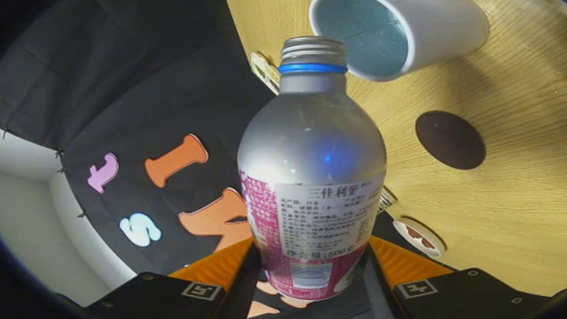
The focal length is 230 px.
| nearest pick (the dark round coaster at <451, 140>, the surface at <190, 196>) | The dark round coaster at <451, 140>. |
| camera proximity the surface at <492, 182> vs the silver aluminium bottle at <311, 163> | The silver aluminium bottle at <311, 163>. |
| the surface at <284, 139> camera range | 3 in. |
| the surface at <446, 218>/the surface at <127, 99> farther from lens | The surface at <127, 99>. |
